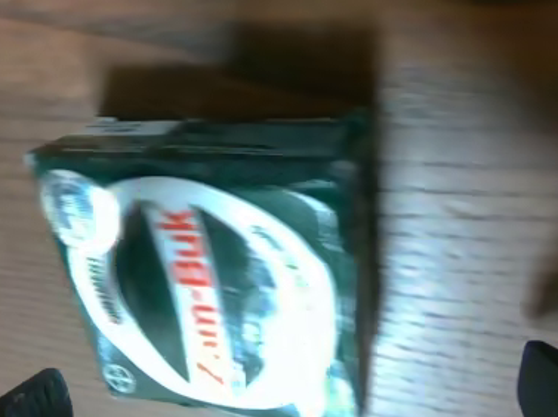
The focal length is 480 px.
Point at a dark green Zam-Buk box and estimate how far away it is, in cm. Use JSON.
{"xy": [209, 213], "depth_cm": 8.3}
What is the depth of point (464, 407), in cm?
12.1
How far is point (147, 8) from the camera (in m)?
0.095
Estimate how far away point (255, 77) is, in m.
0.095
